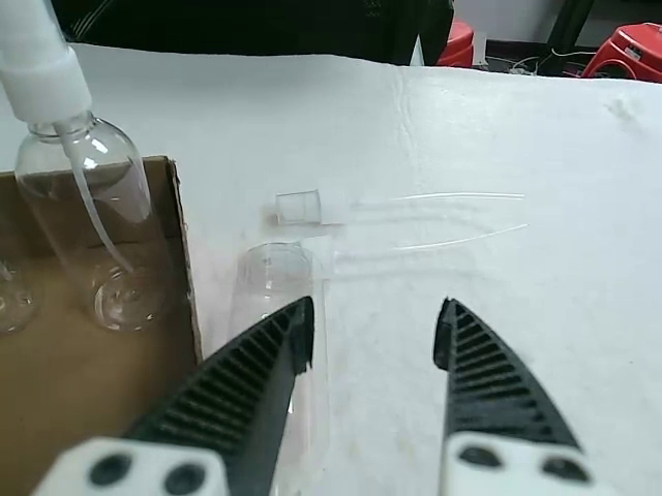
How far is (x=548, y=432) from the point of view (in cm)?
7.9

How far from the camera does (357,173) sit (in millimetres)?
321

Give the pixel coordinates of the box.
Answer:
(183, 257)

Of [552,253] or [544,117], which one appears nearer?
[552,253]

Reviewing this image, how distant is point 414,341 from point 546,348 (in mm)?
68

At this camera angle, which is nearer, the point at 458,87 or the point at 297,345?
the point at 297,345

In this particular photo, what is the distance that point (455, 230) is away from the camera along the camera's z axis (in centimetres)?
29.0

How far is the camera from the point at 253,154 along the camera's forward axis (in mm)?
325

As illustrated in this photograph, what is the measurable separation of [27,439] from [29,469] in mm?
13

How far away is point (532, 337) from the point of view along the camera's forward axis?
0.789 ft

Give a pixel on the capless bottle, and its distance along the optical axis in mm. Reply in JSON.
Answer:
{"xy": [271, 275], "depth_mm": 250}

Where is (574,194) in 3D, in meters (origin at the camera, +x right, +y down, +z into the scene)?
(0.165, -0.037, 0.328)

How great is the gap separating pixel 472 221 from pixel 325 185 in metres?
0.098

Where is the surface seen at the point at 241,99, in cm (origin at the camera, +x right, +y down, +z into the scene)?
(-7.8, -11.9, 37.4)

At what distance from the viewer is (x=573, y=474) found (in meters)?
0.069

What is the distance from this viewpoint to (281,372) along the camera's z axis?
0.360 feet

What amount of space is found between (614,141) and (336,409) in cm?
33.1

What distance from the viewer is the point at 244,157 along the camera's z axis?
322mm

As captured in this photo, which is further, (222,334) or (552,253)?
(552,253)
